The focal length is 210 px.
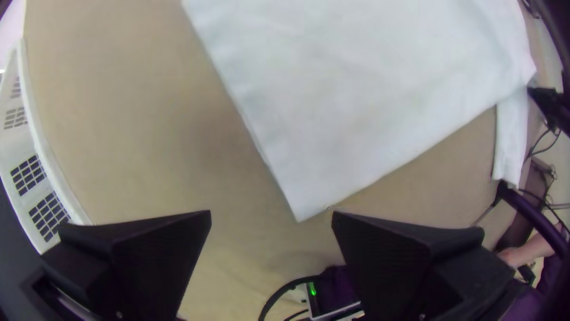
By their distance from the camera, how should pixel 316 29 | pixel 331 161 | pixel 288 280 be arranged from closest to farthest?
pixel 316 29, pixel 331 161, pixel 288 280

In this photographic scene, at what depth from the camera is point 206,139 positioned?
0.472 feet

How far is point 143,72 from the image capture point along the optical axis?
0.401 ft

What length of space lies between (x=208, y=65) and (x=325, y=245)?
186 millimetres

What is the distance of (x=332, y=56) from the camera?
12.3cm

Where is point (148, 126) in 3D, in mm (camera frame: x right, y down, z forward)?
(-96, -30, 138)

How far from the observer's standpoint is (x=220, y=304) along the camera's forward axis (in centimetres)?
22.4

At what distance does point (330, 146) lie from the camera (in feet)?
0.488

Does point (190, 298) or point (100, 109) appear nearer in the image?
point (100, 109)

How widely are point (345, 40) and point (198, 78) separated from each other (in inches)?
4.20

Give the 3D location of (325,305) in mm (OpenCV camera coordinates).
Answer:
(55, 141, 164)

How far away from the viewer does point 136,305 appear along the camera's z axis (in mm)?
42

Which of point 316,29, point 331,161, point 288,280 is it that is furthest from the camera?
point 288,280

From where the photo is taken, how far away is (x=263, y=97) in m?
0.134

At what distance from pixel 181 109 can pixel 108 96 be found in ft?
0.245

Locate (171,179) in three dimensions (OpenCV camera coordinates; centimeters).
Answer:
(-8.2, 1.2, 15.5)

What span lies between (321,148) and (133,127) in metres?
0.151

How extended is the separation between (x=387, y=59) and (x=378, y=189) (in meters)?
0.111

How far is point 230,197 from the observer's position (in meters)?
0.162

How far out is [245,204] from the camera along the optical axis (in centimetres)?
16.5

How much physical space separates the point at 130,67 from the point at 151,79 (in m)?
0.025

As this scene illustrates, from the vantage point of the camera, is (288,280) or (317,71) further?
(288,280)
